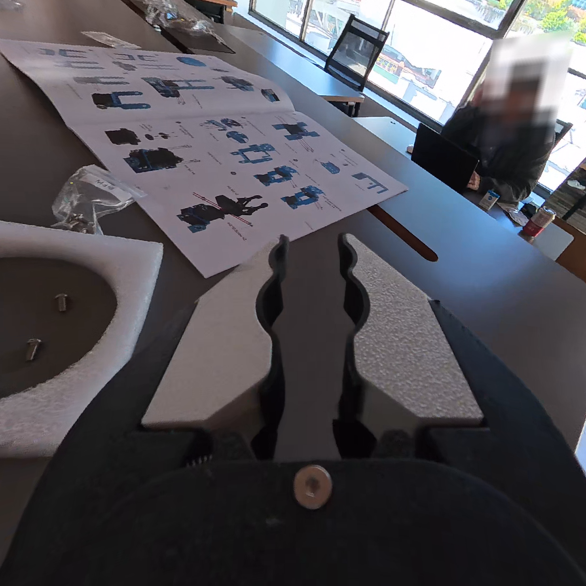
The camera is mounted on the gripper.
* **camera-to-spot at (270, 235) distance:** 25.6 centimetres
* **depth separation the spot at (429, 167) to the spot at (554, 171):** 113.2 centimetres
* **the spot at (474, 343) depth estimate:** 7.9 centimetres
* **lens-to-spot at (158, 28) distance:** 54.5 centimetres
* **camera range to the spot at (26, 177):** 23.4 centimetres
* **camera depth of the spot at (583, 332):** 27.3 centimetres
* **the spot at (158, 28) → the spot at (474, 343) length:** 73.0 centimetres
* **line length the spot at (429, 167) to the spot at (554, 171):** 206.3 centimetres
